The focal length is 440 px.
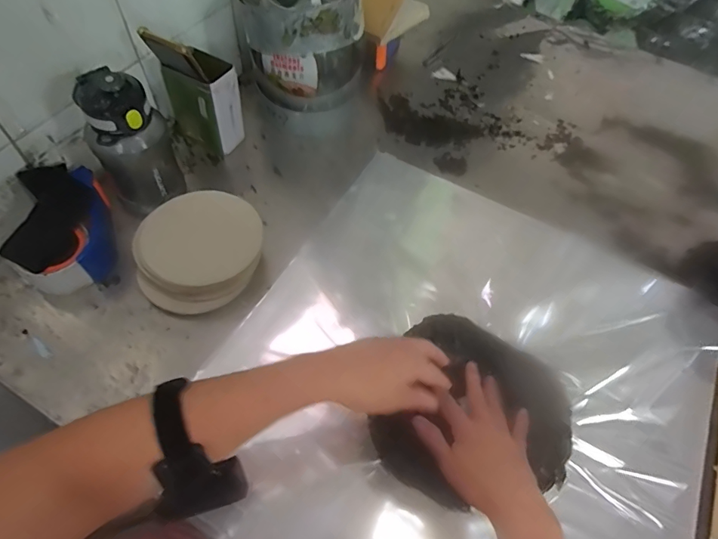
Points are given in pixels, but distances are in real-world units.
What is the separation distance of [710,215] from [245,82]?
0.807 m

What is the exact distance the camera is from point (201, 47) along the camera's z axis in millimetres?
712

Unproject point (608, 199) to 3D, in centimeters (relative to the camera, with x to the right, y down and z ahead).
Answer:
(41.5, -11.6, 72.4)

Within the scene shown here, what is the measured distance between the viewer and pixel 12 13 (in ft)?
1.587

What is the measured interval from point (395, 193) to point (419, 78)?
1.204ft

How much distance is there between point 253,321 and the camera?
0.556 metres

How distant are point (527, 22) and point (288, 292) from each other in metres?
0.844

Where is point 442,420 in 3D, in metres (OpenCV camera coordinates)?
(0.081, 0.147, 0.427)

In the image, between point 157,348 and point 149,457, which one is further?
point 157,348

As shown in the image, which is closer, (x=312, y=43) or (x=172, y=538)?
(x=172, y=538)

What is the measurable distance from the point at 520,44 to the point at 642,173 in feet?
1.276

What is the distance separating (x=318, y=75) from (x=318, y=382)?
1.703 feet

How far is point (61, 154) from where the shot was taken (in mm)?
584

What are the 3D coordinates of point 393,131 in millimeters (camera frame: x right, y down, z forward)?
(62, -243, 776)

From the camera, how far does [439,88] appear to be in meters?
0.840

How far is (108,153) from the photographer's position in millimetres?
531

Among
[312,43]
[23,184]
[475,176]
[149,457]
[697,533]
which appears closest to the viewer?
[149,457]

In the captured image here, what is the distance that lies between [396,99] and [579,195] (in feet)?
1.193

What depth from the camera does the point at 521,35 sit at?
0.949m

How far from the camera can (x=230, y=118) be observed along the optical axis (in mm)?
675

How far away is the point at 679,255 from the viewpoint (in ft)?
2.133

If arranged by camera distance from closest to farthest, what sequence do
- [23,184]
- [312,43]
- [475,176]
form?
[23,184], [312,43], [475,176]
